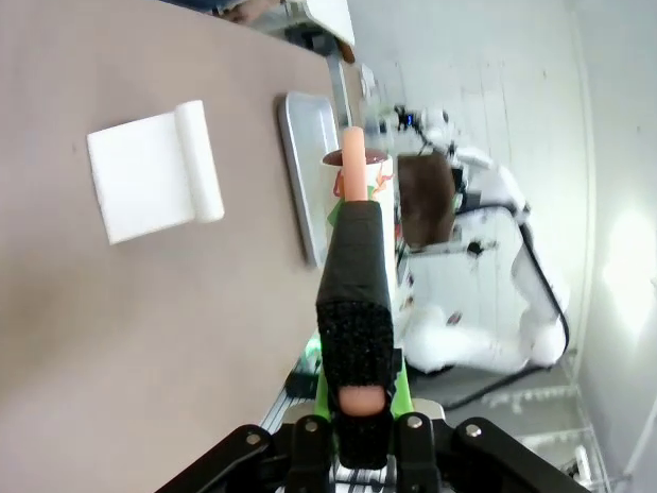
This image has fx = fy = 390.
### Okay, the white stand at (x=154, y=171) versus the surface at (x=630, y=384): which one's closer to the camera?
The white stand at (x=154, y=171).

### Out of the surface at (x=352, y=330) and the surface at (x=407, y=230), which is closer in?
The surface at (x=352, y=330).

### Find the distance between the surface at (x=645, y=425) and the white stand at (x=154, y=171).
3155 millimeters.

